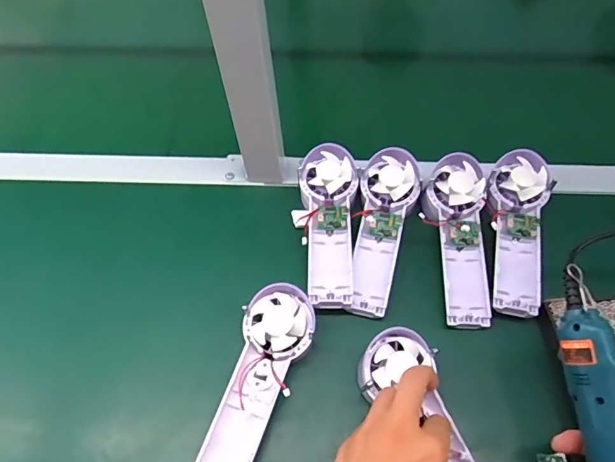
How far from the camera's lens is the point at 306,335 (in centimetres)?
41.2

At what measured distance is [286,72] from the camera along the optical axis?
101.8 centimetres

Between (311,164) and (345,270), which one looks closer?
(345,270)

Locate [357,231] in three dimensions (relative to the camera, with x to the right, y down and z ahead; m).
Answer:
(0.051, 0.000, 0.474)

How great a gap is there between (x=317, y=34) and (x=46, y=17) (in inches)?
23.20

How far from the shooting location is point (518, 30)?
94.0cm

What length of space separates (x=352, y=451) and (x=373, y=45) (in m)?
1.36

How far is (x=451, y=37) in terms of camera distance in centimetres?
111.2

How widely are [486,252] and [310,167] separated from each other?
0.20m

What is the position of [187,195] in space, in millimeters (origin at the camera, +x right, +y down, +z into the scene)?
(-139, -42, 544)

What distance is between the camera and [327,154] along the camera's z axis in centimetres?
50.3

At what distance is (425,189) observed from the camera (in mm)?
486

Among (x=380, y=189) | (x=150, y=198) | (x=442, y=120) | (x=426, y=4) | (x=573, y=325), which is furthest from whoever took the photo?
(x=442, y=120)

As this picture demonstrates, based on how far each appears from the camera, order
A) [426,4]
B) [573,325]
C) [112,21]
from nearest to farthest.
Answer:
[573,325] < [112,21] < [426,4]

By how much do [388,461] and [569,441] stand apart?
155 millimetres

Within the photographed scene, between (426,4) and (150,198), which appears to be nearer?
(150,198)

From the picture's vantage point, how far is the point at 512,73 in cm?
115.6

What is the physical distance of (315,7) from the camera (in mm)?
1100

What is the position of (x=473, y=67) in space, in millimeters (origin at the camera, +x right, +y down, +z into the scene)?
(439, -434, 1208)

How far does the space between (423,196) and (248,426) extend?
282mm

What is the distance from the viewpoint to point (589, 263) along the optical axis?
0.47m

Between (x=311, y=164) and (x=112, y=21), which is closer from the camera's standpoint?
(x=311, y=164)

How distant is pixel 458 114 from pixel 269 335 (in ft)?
4.00
